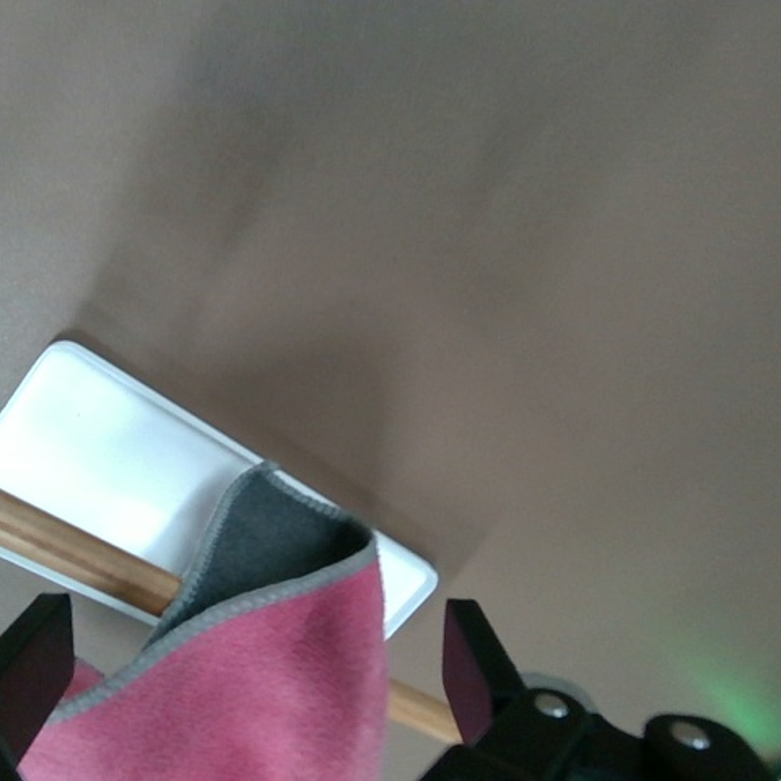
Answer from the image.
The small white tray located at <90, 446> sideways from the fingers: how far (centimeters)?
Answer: Maybe 8.5 centimeters left.
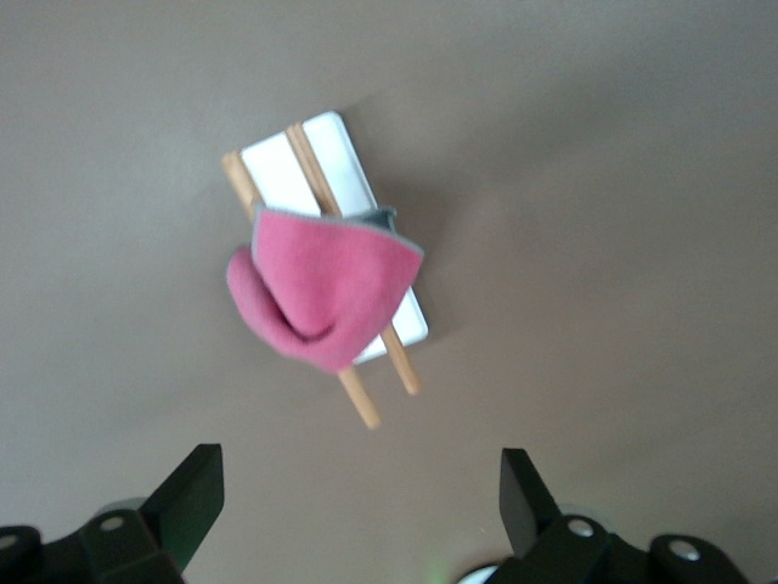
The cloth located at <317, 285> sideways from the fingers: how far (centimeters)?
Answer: Maybe 4.4 centimeters left.
